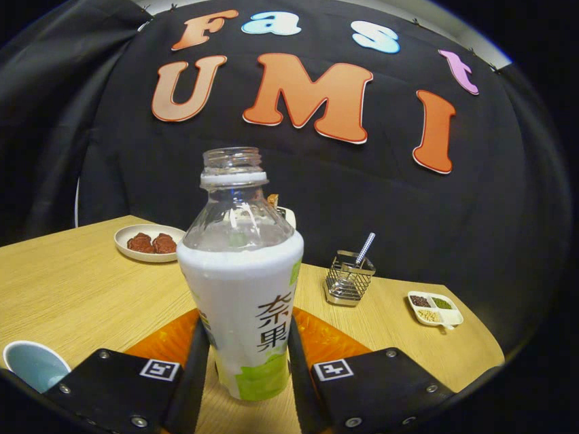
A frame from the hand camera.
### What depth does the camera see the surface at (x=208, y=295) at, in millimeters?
82 millimeters

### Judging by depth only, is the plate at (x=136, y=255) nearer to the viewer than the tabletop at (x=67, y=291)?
nope

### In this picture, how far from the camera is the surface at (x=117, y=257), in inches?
12.8 inches

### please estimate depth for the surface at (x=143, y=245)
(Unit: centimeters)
38.8 centimeters

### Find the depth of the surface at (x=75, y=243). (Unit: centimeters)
31.4 centimeters

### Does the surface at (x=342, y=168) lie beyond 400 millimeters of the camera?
yep

